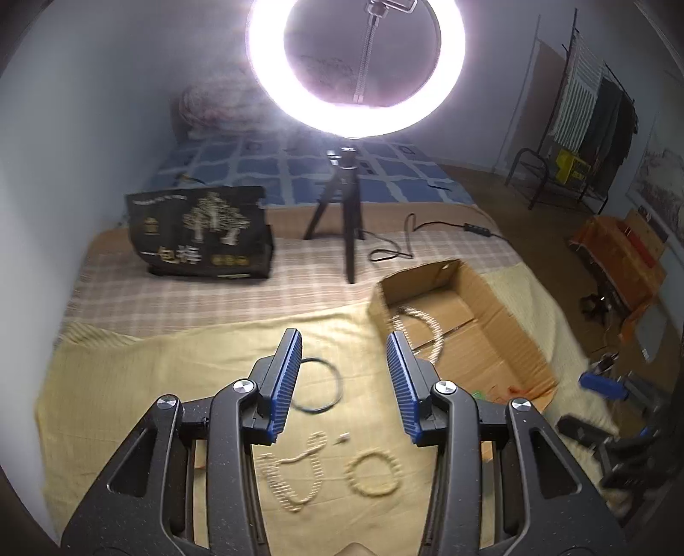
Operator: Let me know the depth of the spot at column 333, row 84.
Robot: Relative to the camera, the spot at column 333, row 84 sits at a depth of 0.251 meters.
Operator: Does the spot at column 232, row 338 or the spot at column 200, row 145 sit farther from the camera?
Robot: Comparing the spot at column 232, row 338 with the spot at column 200, row 145, the object at greater depth is the spot at column 200, row 145.
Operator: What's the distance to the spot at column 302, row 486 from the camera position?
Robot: The picture puts the spot at column 302, row 486 at a depth of 0.204 meters.
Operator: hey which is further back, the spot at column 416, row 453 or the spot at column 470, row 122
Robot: Looking at the spot at column 416, row 453 and the spot at column 470, row 122, the one further back is the spot at column 470, row 122.
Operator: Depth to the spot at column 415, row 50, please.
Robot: From the viewpoint of this photo, the spot at column 415, row 50 is 0.226 meters away.
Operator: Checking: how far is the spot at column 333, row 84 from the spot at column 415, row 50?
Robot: A string stretched from the spot at column 333, row 84 to the spot at column 415, row 50 would measure 0.113 meters.
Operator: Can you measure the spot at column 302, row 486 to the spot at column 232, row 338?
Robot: The direct distance between the spot at column 302, row 486 and the spot at column 232, row 338 works out to 0.206 meters.
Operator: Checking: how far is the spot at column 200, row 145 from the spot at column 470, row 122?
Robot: Going straight from the spot at column 200, row 145 to the spot at column 470, row 122 covers 1.755 meters.
